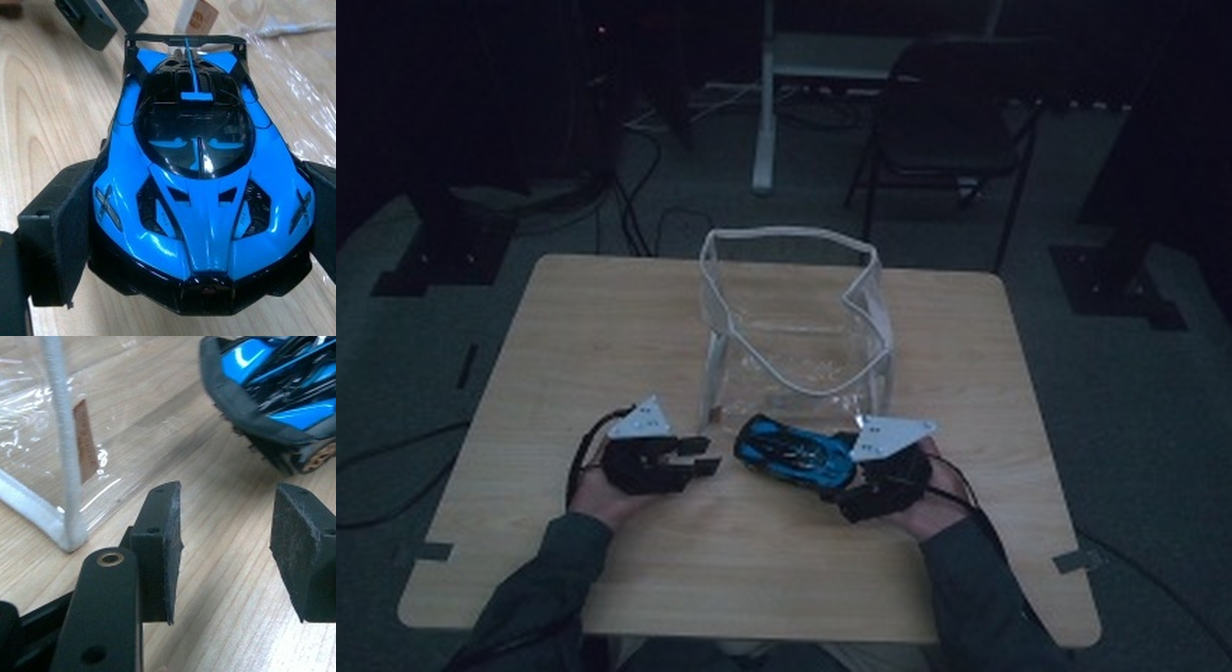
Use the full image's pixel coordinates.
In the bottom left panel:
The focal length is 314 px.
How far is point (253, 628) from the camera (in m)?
0.128
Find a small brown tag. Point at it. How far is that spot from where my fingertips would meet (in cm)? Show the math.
Where the fingertips would meet: at (225, 519), depth ~ 11.4 cm
Small brown tag: at (85, 439), depth ~ 12.3 cm
Ahead = object depth - fingertip depth = 12.3 - 11.4 = 0.9 cm
Right of the fingertips ~ -5.4 cm
Down from the fingertips ~ -3.1 cm
Distance = sqrt(ahead**2 + right**2 + down**2) = sqrt(0.9**2 + (-5.4)**2 + (-3.1)**2) = 6.3 cm
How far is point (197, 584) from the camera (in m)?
0.136
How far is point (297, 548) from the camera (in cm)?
8.1
